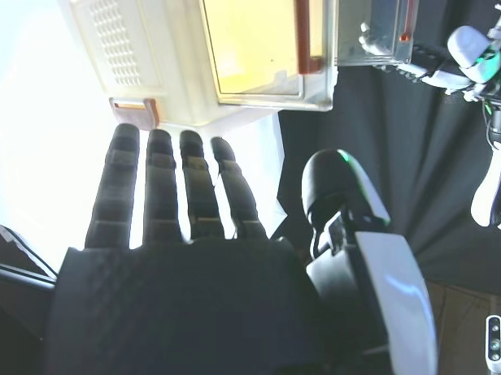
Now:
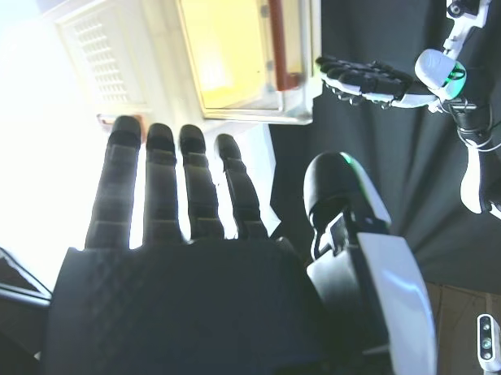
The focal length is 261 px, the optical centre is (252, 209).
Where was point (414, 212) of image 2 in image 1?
[423, 210]
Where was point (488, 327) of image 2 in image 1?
[497, 328]
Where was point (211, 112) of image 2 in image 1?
[227, 97]
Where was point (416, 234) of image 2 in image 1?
[423, 233]
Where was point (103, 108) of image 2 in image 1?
[116, 91]
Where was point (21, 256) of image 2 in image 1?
[29, 240]
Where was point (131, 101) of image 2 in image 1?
[145, 84]
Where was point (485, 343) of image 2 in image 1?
[494, 344]
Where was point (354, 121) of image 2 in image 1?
[365, 116]
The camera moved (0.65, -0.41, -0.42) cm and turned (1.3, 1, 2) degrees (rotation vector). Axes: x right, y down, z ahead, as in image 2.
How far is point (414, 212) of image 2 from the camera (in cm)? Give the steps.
In image 1: (423, 210)
Lens distortion: small
Without the rotation = (423, 210) rotated by (-1.3, -1, -2) degrees = (417, 210)
Parallax in x = 417 - 414 = 3 px, too small to triangulate
Estimated depth ≈ 83.7 cm
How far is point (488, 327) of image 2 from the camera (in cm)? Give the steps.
In image 1: (497, 328)
Lens distortion: too large to triangulate
Estimated depth ≈ 31.9 cm
